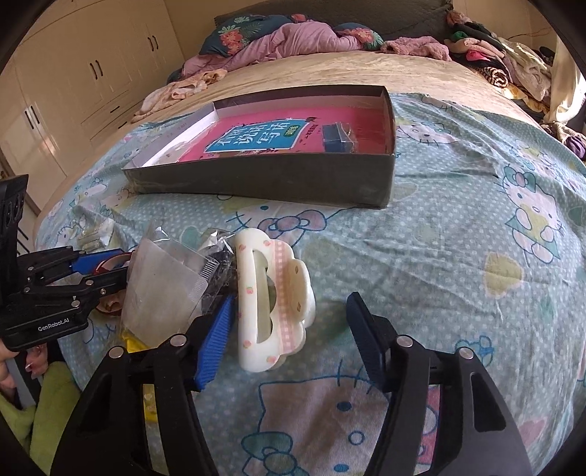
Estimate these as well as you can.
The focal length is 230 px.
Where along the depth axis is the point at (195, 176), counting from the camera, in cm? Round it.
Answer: 18
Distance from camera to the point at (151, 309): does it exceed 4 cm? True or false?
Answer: True
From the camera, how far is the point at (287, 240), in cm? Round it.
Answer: 15
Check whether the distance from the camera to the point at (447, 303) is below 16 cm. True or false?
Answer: True
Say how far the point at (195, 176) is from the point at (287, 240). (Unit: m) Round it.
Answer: 0.11
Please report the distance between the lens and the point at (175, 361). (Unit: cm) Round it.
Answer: 6
